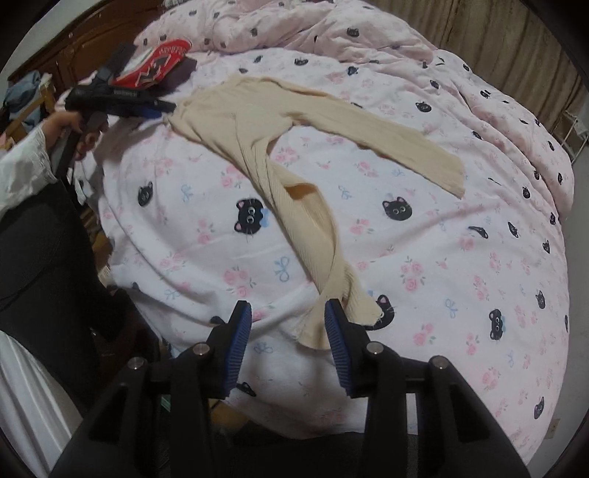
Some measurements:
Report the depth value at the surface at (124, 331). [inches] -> roughly 15.9 in
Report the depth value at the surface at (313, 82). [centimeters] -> roughly 36.5 cm
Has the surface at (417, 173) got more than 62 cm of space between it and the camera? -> no
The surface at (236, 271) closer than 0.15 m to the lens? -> no
